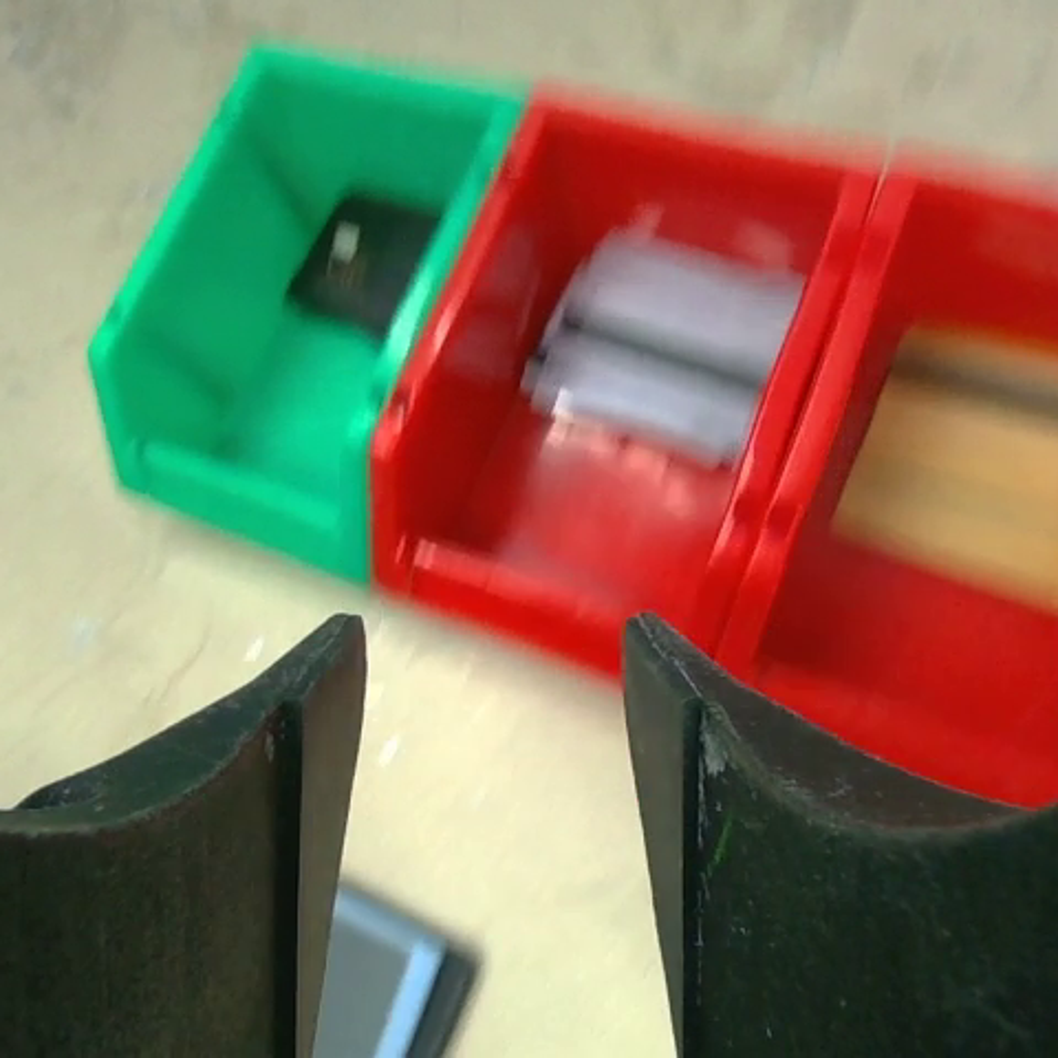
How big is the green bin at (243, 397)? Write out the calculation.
Actual size ≈ 17.9 cm
Edge pixels: (209, 521), (359, 64)
Size in the image = √((359 - 209)² + (521 - 64)²) = 481 px
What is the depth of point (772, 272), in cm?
32.3
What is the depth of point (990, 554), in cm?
28.4
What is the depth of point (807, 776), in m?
0.078
